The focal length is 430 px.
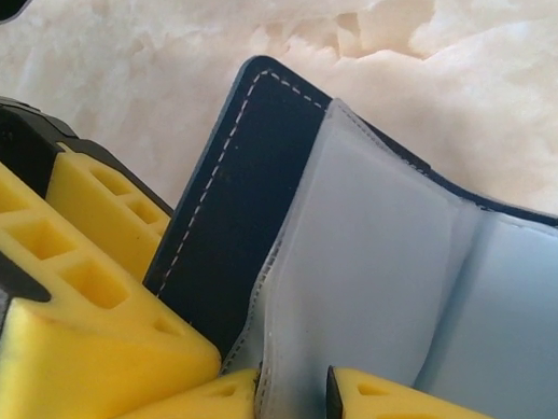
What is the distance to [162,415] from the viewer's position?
6.9 centimetres

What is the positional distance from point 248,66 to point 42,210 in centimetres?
4.8

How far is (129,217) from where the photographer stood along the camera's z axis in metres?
0.102

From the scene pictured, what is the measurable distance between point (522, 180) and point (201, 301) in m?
0.096

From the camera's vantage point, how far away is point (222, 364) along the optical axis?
0.309 feet

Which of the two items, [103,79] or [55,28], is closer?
[103,79]

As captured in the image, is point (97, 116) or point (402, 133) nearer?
point (402, 133)

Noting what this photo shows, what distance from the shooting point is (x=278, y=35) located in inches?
7.50

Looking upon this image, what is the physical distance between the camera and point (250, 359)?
0.090 metres

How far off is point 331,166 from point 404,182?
24mm

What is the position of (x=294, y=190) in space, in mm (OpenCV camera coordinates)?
(3, -4, 92)

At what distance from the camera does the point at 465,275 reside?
11.9 centimetres

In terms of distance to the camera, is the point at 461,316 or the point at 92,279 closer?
the point at 92,279

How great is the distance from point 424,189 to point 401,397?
0.055 m

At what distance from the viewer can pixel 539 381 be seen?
10.1cm

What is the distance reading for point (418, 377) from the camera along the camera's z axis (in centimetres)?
11.7

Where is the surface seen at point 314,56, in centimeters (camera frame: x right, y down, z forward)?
(1.4, -6.3, 17.6)
